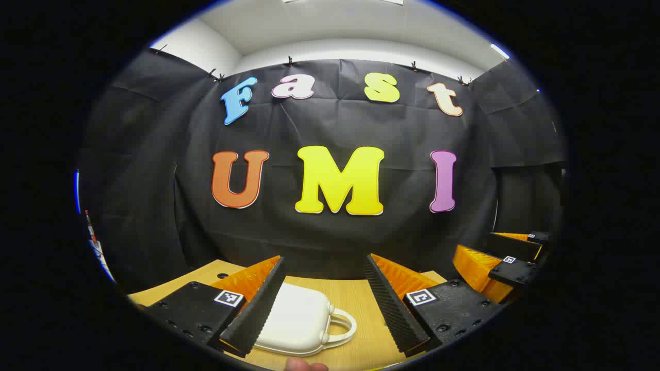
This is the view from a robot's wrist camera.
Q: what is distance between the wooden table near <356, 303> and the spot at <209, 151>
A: 969 millimetres
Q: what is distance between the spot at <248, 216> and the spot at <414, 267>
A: 828 millimetres
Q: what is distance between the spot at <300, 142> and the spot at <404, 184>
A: 477 millimetres
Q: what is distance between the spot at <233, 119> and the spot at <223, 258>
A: 792 millimetres
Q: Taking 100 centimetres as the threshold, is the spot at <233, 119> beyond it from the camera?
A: no
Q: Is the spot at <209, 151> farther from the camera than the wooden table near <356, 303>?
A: yes
